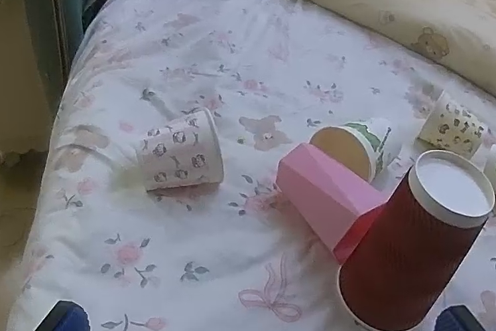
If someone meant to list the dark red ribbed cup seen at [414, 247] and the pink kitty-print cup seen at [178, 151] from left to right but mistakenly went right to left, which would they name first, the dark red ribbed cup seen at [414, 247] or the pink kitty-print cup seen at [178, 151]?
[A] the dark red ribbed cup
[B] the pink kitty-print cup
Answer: [A] the dark red ribbed cup
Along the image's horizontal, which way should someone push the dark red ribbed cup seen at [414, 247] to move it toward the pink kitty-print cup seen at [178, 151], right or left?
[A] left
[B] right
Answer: [A] left
